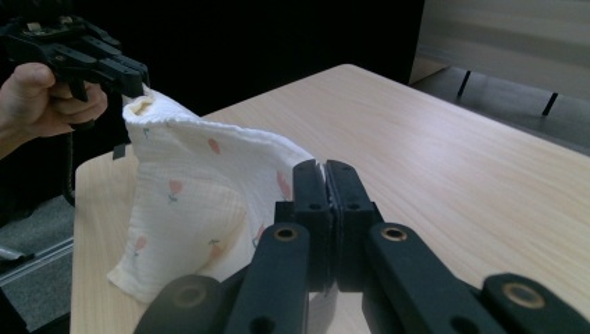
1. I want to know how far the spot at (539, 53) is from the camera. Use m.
Roughly 1.082 meters from the viewpoint.
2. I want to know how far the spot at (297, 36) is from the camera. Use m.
Roughly 1.081 meters from the viewpoint.
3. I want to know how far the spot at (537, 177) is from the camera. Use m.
Roughly 0.356 meters from the viewpoint.
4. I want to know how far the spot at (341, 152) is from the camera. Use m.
Roughly 0.450 meters from the viewpoint.
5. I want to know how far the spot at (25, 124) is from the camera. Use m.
Roughly 0.300 meters from the viewpoint.
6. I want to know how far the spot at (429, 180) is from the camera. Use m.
Roughly 0.379 meters from the viewpoint.
